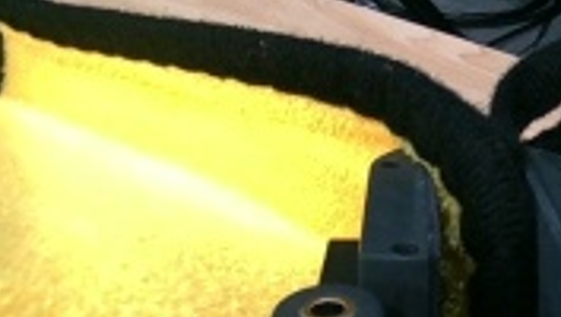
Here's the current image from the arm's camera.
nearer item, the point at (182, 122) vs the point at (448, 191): The point at (448, 191).
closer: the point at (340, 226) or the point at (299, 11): The point at (340, 226).
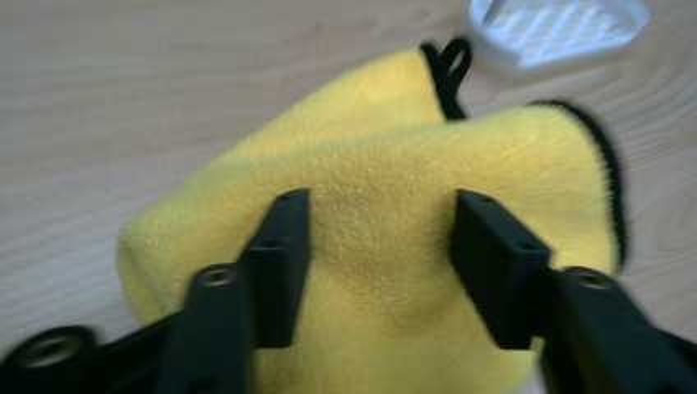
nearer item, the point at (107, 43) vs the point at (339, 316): The point at (339, 316).
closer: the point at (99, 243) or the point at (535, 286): The point at (535, 286).
